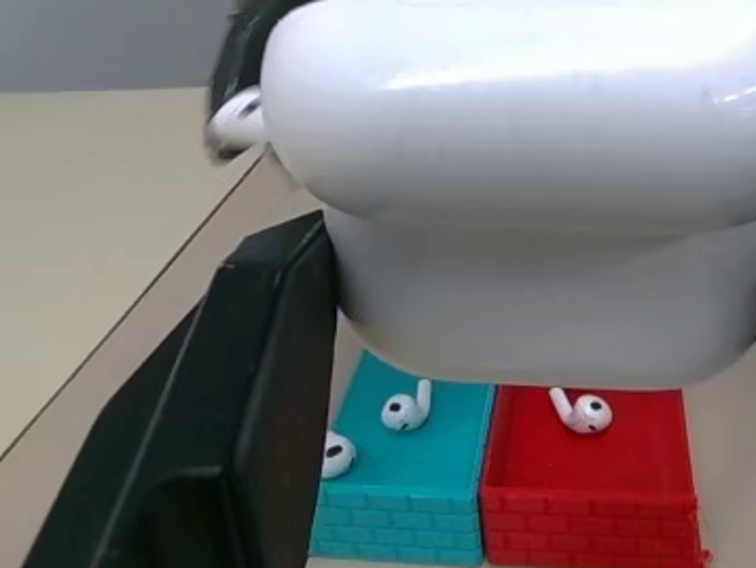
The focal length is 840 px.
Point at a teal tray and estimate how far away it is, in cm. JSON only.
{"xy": [405, 505], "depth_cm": 27.1}
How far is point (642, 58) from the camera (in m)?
0.07
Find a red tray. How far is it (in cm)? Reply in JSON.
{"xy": [602, 501], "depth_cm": 25.7}
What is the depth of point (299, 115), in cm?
7.8
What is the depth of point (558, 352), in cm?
9.4
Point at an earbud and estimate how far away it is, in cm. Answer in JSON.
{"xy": [587, 416], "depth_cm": 31.6}
